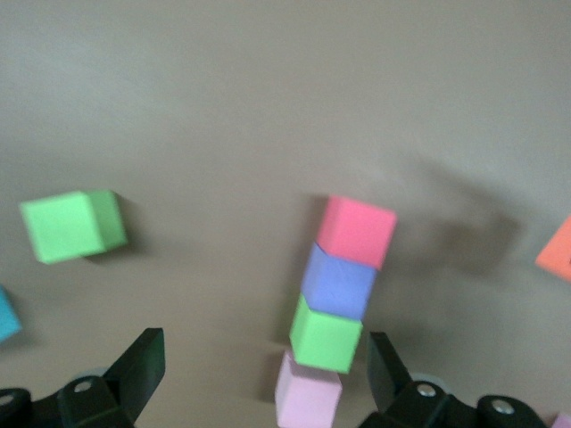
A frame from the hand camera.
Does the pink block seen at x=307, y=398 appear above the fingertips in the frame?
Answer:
No.
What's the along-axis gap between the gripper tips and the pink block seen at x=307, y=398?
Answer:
About 19 centimetres.
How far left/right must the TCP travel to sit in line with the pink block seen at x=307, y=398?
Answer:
3 centimetres right, roughly.
